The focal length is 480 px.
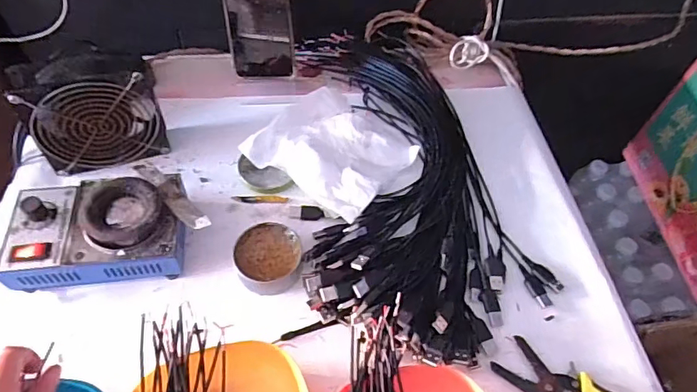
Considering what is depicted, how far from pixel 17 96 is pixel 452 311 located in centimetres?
43.2

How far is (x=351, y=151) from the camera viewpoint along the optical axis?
0.55m

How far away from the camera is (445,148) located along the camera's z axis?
20.95 inches

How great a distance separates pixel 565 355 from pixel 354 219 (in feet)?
0.74

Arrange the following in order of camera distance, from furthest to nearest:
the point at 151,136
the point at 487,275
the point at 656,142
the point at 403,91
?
the point at 656,142
the point at 403,91
the point at 151,136
the point at 487,275

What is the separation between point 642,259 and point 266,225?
0.69 m

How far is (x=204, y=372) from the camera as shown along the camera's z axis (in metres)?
0.39

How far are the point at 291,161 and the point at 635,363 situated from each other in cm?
38.0

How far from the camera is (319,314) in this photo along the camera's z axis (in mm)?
436

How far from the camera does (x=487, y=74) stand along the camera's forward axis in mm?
645

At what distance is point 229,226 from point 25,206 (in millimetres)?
178

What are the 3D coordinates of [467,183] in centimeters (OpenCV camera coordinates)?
(13.0, -1.3, 52.9)

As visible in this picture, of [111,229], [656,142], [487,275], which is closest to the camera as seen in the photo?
[111,229]

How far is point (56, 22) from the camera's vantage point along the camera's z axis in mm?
579

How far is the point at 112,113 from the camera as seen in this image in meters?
0.48

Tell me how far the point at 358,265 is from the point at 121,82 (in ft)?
0.93

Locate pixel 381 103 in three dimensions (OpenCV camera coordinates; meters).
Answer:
(0.041, -0.115, 0.596)

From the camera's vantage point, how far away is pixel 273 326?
0.44 meters

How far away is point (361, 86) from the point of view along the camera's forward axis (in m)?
0.61

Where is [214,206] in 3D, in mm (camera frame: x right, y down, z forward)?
(-140, 11, 505)

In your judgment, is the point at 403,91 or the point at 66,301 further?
the point at 403,91

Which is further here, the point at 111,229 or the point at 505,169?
the point at 505,169
